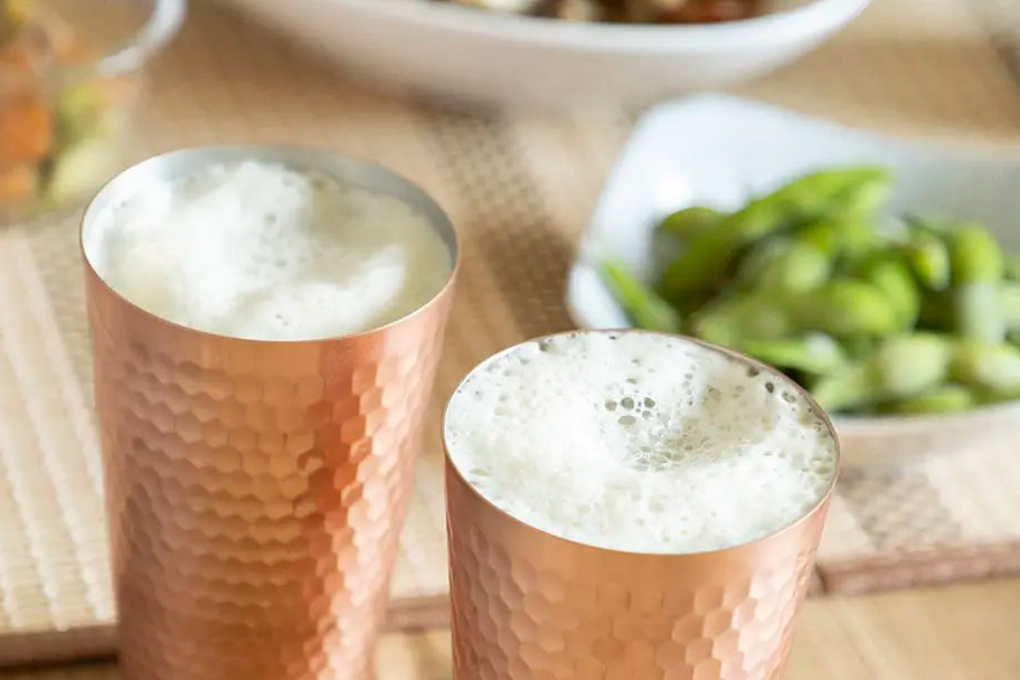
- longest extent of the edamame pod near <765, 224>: 2.5 inches
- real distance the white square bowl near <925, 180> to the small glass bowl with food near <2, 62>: 9.6 inches
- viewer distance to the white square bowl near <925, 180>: 33.1 inches
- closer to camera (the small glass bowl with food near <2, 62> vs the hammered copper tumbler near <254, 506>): The hammered copper tumbler
